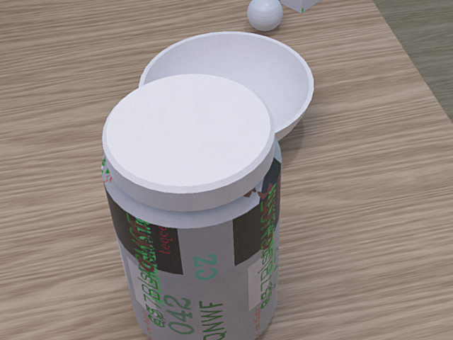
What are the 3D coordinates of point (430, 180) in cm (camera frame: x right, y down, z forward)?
(13.2, 0.7, 45.6)

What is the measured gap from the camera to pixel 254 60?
0.51 meters

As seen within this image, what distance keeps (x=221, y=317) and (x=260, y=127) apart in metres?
0.10

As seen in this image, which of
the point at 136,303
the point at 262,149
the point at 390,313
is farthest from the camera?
the point at 390,313

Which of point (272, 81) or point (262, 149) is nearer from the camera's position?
point (262, 149)

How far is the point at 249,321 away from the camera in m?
0.36

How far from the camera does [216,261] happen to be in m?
0.31

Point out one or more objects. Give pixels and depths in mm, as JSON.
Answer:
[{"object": "ball", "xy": [265, 14], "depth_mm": 554}]

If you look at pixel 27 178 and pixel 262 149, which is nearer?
pixel 262 149

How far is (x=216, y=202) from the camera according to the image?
0.939ft

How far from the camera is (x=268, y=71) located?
0.51 metres

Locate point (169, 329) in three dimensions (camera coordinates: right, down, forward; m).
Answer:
(-0.028, 0.080, 0.353)

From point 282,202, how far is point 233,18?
0.21 m

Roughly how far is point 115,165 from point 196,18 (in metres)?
0.33

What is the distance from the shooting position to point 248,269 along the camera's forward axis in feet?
1.07

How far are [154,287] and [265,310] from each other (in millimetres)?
68

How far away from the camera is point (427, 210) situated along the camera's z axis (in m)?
0.44

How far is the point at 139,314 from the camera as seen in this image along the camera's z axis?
367 millimetres
